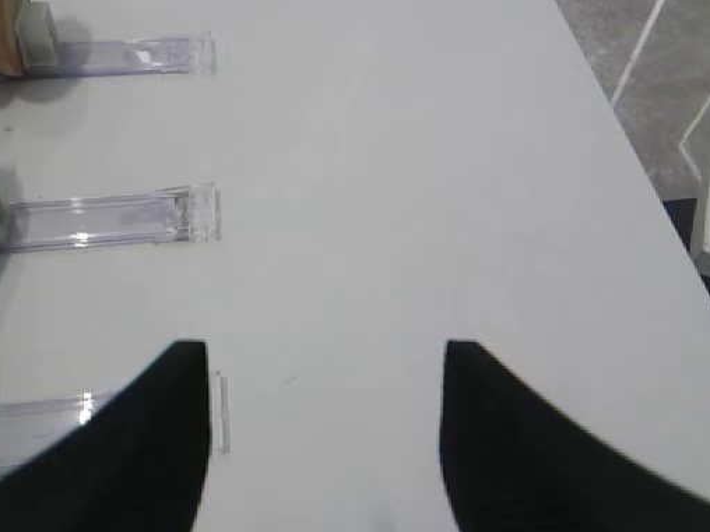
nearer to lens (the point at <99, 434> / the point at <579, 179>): the point at <99, 434>
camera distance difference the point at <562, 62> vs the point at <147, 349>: 157mm
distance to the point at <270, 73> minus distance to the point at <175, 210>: 76mm
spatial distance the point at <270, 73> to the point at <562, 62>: 218mm
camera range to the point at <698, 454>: 347mm
